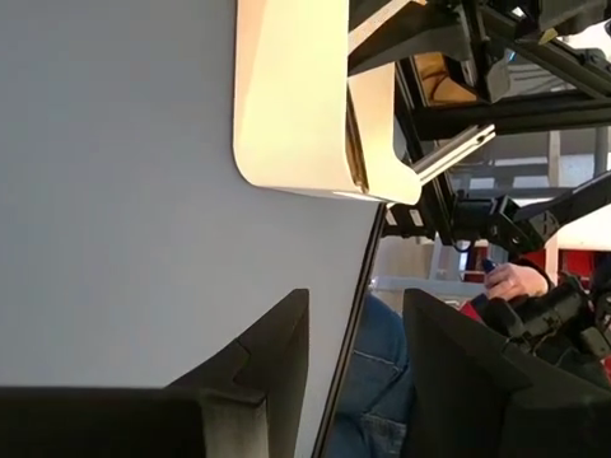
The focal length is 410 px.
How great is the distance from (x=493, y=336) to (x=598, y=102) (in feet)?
1.492

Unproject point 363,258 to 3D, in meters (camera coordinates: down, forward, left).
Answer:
(0.032, 0.443, -0.063)

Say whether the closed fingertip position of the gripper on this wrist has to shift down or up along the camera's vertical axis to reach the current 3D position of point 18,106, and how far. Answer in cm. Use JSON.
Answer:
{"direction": "up", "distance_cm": 6.6}

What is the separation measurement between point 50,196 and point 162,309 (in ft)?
0.260

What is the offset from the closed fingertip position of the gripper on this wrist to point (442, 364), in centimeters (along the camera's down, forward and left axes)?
(0.6, -2.9, -1.4)

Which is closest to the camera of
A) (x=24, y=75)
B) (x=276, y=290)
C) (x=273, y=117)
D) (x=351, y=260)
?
(x=24, y=75)

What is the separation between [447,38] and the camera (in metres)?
0.250

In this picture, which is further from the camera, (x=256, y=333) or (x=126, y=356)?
(x=126, y=356)

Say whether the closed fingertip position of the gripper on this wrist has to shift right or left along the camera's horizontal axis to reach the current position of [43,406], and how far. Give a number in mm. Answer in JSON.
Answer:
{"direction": "left", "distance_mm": 36}

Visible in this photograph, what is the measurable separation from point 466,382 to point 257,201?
0.737 feet

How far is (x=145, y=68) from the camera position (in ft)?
0.668

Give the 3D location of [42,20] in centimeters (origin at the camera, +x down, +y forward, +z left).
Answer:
(-8.1, 16.3, 10.3)

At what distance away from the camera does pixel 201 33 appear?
0.234 meters

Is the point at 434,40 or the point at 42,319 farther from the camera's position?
the point at 434,40

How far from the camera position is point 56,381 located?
0.562 feet

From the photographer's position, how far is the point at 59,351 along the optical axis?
171mm

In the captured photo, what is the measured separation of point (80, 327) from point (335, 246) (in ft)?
0.793

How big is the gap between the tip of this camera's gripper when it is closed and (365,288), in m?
0.344

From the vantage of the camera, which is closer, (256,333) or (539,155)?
(256,333)

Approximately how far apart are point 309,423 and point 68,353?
236 mm

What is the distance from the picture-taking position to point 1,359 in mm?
154

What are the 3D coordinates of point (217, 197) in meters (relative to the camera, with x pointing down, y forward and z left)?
(-0.019, 0.249, 0.053)

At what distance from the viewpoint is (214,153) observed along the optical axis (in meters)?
0.246

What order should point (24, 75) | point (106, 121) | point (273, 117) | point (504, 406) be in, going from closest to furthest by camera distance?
point (504, 406), point (24, 75), point (106, 121), point (273, 117)

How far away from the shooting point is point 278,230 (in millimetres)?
304

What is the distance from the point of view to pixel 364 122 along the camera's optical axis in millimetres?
322
